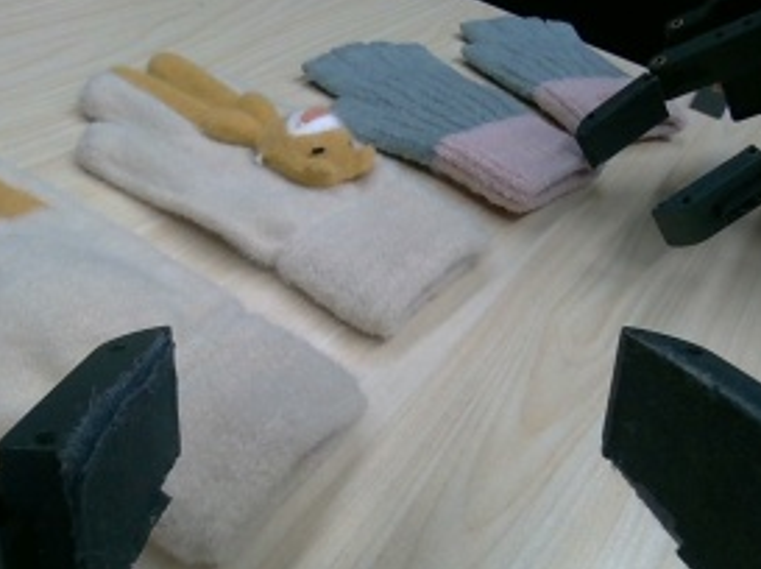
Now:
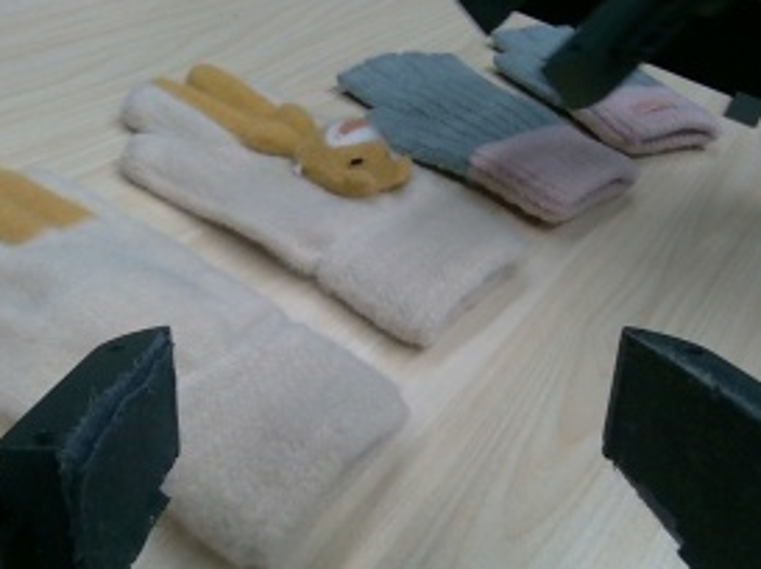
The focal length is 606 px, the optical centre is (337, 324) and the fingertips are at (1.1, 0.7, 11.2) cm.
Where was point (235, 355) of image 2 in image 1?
[188, 347]
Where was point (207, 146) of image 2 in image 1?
[167, 135]
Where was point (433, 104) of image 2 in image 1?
[399, 94]
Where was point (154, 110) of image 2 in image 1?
[112, 98]
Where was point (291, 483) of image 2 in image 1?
[241, 478]
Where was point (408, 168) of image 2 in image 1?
[371, 158]
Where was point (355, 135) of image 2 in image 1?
[316, 124]
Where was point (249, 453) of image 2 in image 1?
[199, 447]
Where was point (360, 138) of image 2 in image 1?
[322, 126]
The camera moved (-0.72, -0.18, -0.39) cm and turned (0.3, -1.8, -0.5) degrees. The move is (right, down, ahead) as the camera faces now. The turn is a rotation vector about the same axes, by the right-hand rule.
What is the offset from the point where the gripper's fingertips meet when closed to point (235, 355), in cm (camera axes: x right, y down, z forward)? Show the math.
Same point in image 1: (188, 347)
Lens distortion: small
Corrected for the turn = (188, 347) rotated by (-0.3, 1.8, 0.5) degrees = (208, 349)
Disparity in x = 208 - 235 = -27 px
Pixels from centre = 208 - 337 = -129 px
Depth = (focal length · move right - pixels from centre · move ahead) / disparity = (606 · (-0.72) - (-129) · (-0.39)) / (-27) = (-436.32 - 50.31) / (-27) = -486.63 / (-27) = 18.0 cm
Right of the camera = (x - centre x) · depth / focal length = (235 - 337) · 18.0 / 606 = -3.0 cm
Down from the camera = (y - centre y) · depth / focal length = (355 - 324) · 18.0 / 606 = 0.9 cm
From the fingertips = (right, down, depth) - fingertips = (-3.0, 0.9, 18.0) - (1.1, 0.7, 11.2) = (-4.1, 0.2, 6.8) cm
Would closing now pinch that exact spot? no
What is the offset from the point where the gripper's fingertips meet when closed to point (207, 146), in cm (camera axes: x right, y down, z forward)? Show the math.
Same point in image 1: (167, 135)
Lens distortion: small
Corrected for the turn = (167, 135) rotated by (-0.3, 1.8, 0.5) degrees = (189, 139)
Disparity in x = 189 - 207 = -18 px
Pixels from centre = 189 - 337 = -148 px
Depth = (focal length · move right - pixels from centre · move ahead) / disparity = (606 · (-0.72) - (-148) · (-0.39)) / (-18) = (-436.32 - 57.72) / (-18) = -494.04 / (-18) = 27.4 cm
Right of the camera = (x - centre x) · depth / focal length = (207 - 337) · 27.4 / 606 = -5.9 cm
Down from the camera = (y - centre y) · depth / focal length = (146 - 324) · 27.4 / 606 = -8.0 cm
From the fingertips = (right, down, depth) - fingertips = (-5.9, -8.0, 27.4) - (1.1, 0.7, 11.2) = (-7.0, -8.7, 16.2) cm
Would closing now pinch that exact spot? no
